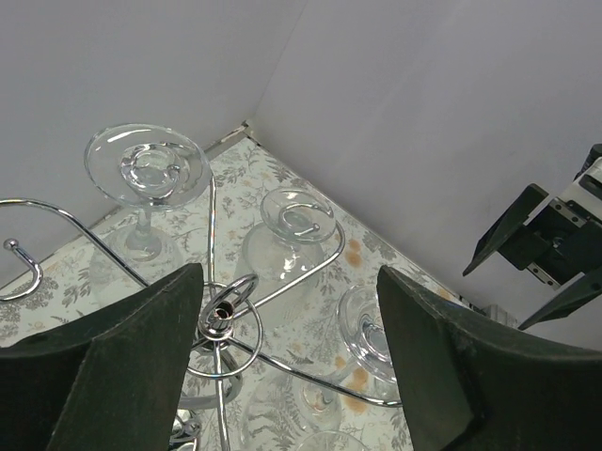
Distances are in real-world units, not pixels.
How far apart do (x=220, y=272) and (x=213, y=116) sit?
31.6 centimetres

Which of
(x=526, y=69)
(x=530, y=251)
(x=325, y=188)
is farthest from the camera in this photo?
(x=325, y=188)

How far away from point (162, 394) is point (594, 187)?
1.515ft

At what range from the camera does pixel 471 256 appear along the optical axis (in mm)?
814

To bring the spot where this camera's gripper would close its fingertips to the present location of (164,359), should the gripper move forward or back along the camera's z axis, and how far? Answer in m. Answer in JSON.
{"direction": "back", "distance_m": 0.045}

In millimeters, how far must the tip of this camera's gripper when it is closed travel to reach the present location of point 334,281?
568

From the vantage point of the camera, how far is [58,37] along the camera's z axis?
1.046 feet

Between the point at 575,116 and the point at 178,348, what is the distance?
72.7 cm

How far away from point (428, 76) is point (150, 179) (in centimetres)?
60.7

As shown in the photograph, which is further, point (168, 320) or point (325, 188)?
point (325, 188)

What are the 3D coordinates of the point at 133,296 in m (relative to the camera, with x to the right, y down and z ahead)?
(-0.046, 0.019, 0.104)

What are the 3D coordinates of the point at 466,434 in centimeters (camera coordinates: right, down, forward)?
(3.5, 4.2, 7.4)

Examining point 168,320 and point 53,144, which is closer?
point 168,320

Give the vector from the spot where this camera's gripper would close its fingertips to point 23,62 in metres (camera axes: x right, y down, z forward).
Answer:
(-0.226, -0.158, 0.157)

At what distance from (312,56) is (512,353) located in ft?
2.619

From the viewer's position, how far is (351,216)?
857 mm

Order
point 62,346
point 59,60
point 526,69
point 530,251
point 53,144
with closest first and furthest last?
point 62,346 → point 59,60 → point 53,144 → point 530,251 → point 526,69

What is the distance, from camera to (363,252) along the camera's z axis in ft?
2.614

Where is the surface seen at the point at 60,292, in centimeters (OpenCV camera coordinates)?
(-30.6, 8.4, 48.0)

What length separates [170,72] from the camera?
497 mm

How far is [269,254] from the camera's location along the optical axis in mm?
283

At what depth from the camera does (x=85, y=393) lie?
65 millimetres

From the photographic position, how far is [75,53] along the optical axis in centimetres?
34.5

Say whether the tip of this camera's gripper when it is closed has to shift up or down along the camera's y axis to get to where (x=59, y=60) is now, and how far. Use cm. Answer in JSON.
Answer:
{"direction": "up", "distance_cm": 17.3}

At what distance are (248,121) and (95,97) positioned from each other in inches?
20.79

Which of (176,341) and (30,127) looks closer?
(176,341)

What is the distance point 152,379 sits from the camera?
0.096 metres
